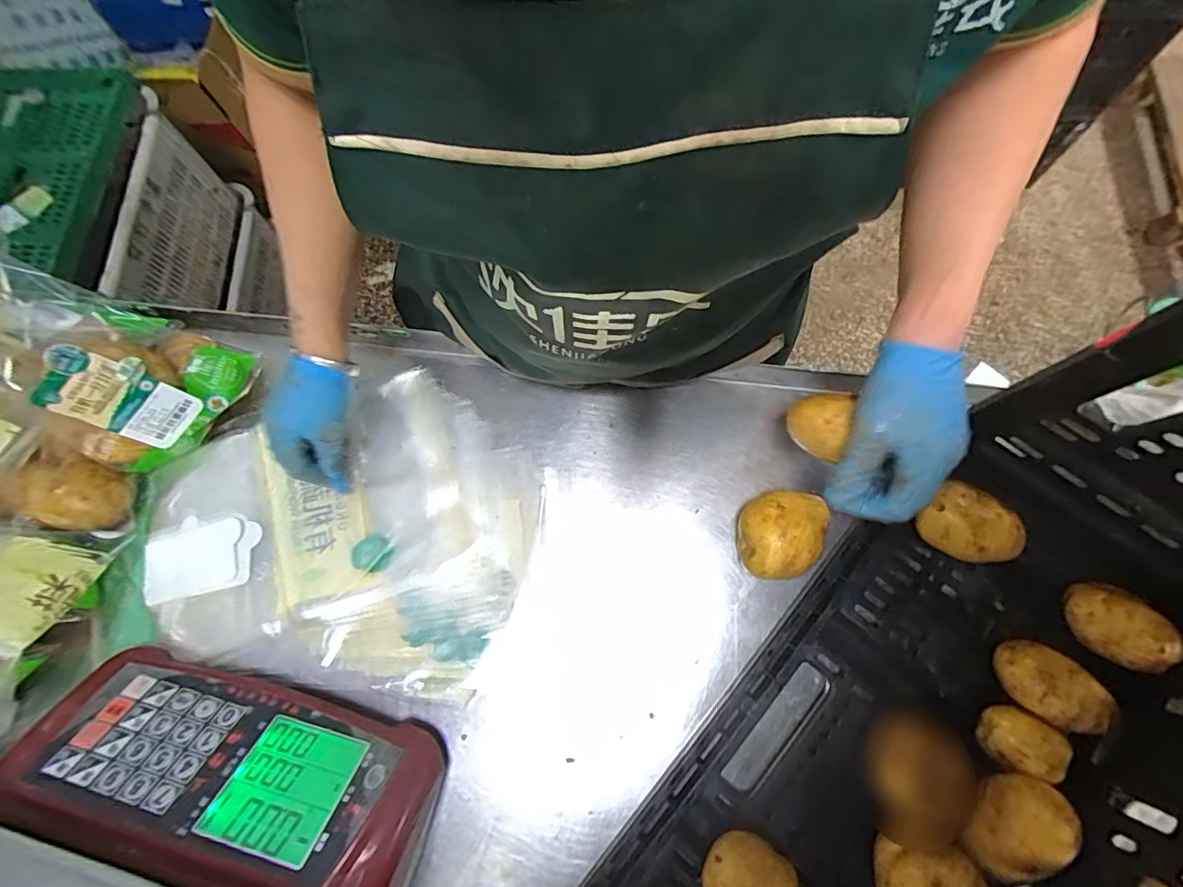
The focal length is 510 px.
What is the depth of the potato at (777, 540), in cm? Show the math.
Edges: (734, 528), (828, 528)
Physical size ≈ 8.1 cm
Size in pixels = 828 − 734 = 94 px
Distance = focal length × physical size / size in pixels = 510 × 8.1 / 94 = 43.9 cm
